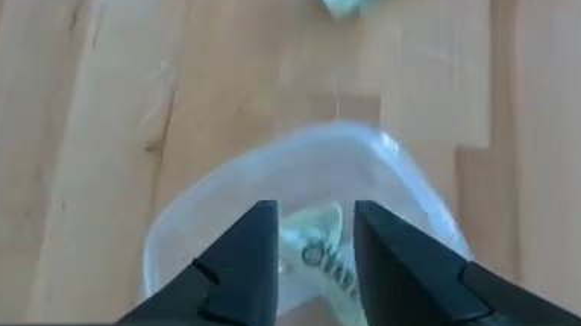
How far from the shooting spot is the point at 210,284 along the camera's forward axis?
68 millimetres

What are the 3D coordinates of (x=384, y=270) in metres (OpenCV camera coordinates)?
(0.017, 0.019, 0.089)

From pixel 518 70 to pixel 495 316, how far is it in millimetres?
165

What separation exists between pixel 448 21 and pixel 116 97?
0.480 ft

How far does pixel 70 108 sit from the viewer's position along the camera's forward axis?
0.695 feet

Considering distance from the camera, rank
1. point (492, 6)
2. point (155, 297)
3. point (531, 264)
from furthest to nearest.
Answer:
point (492, 6), point (531, 264), point (155, 297)

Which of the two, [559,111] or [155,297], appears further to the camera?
[559,111]

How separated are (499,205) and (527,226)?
1.2 centimetres

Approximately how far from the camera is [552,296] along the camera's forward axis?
184mm

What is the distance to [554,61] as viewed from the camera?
0.663ft

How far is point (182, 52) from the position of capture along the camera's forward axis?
214 mm

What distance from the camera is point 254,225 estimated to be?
92mm

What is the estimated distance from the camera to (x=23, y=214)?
0.668 ft

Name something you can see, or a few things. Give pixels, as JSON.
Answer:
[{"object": "Stevia sachet", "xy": [317, 250]}]

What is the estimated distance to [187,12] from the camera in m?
0.218

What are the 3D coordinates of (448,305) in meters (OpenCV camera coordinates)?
(0.021, 0.019, 0.067)

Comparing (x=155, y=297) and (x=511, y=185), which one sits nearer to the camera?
(x=155, y=297)

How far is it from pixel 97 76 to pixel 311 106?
0.313 feet
